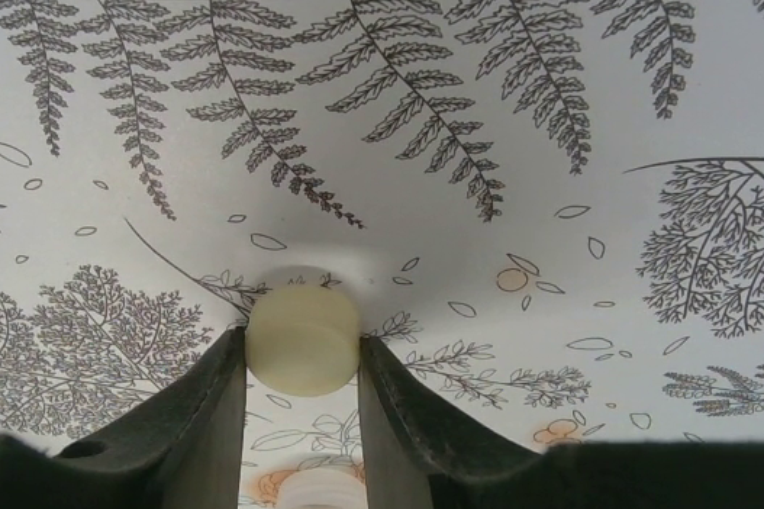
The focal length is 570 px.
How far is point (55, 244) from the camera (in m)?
0.140
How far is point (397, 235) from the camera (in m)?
0.130
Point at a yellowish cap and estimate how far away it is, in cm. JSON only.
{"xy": [303, 332], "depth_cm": 13.6}
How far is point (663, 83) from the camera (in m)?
0.104
